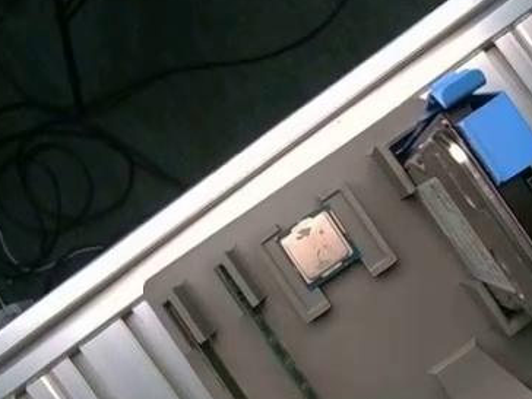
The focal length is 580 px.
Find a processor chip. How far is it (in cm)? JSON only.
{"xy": [316, 244], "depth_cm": 33.4}
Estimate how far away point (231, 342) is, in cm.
34.3
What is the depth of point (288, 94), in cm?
118.4
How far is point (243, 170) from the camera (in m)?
0.357
